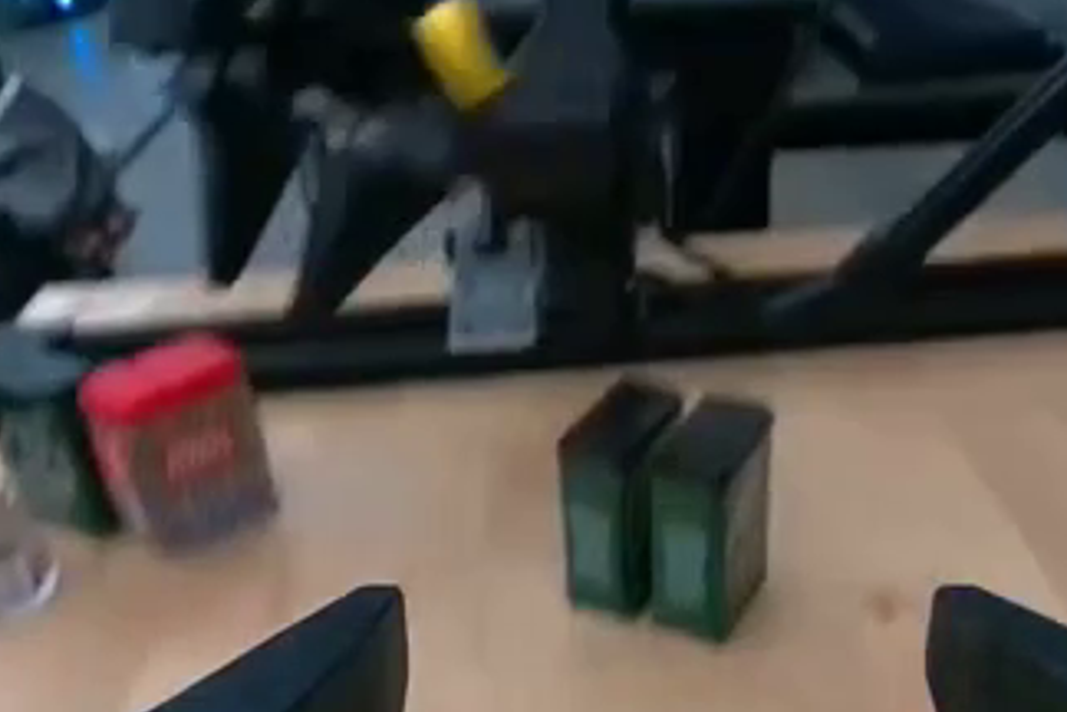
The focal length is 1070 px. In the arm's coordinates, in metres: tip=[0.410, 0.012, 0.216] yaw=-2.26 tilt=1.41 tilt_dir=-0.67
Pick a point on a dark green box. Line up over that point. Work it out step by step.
Dark green box: pixel (706, 469)
Spot straight below the gripper: below the picture
Offset right in the picture ~ 0.030 m
Offset up in the picture ~ 0.247 m
Picture right, in the arm's axes = (cos(yaw), sin(yaw)) = (cos(-2.26), sin(-2.26)) = (-0.636, -0.772)
Picture up, in the arm's axes = (-sin(yaw), cos(yaw)) = (0.772, -0.636)
Move = offset right * picture right + offset up * picture up = 0.030 * (-0.636, -0.772) + 0.247 * (0.772, -0.636) = (0.172, -0.180) m
Target = tip + move = (0.410, 0.012) + (0.172, -0.180) = (0.582, -0.168) m
Distance to move = sqrt(0.172**2 + (-0.180)**2) = 0.249 m
Lined up before the move (within 0.02 m)? 0.249 >= 0.02, so no
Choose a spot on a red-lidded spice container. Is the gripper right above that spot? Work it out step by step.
Red-lidded spice container: pixel (166, 400)
Spot straight below the gripper: below the picture
Offset right in the picture ~ -0.192 m
Offset up in the picture ~ 0.321 m
Picture right, in the arm's axes = (cos(yaw), sin(yaw)) = (cos(-2.26), sin(-2.26)) = (-0.636, -0.772)
Picture up, in the arm's axes = (-sin(yaw), cos(yaw)) = (0.772, -0.636)
Move = offset right * picture right + offset up * picture up = -0.192 * (-0.636, -0.772) + 0.321 * (0.772, -0.636) = (0.370, -0.056) m
Target = tip + move = (0.410, 0.012) + (0.370, -0.056) = (0.780, -0.044) m
Distance to move = sqrt(0.370**2 + (-0.056)**2) = 0.374 m
Lined up (within 0.02 m)? 0.374 >= 0.02, so no
